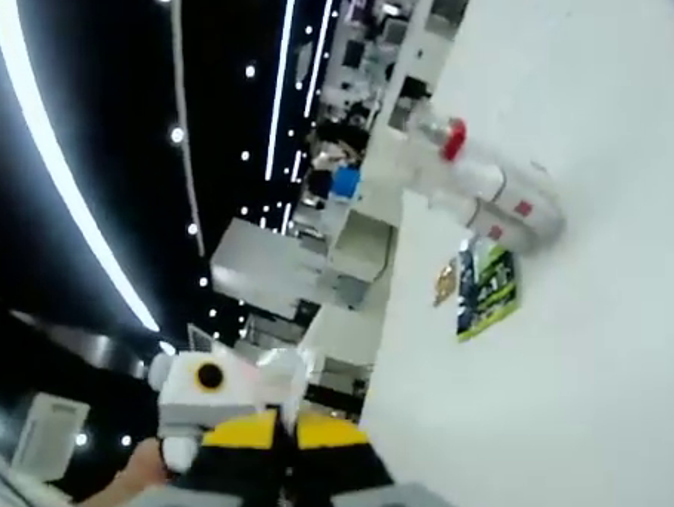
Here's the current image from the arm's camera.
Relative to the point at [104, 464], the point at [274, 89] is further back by 2.1m.
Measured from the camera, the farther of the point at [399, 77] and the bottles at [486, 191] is the point at [399, 77].
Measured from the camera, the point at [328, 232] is 3.8m away.
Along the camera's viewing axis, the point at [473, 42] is 0.6m out.
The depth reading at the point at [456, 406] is 0.3m.
